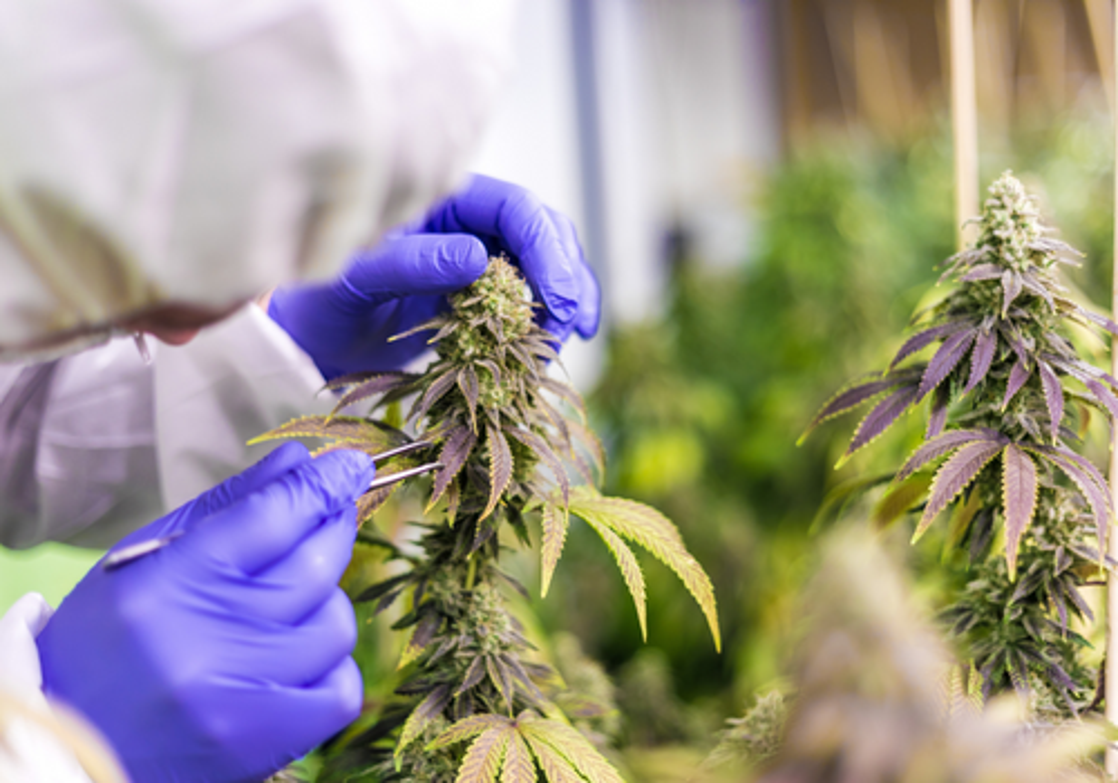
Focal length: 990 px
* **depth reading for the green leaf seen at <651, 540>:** 12.3 inches.
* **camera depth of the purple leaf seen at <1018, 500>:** 11.4 inches.
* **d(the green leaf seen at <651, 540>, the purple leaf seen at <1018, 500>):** 4.3 inches.
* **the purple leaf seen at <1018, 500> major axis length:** 1.5 inches.
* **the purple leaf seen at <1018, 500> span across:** 0.4 inches.
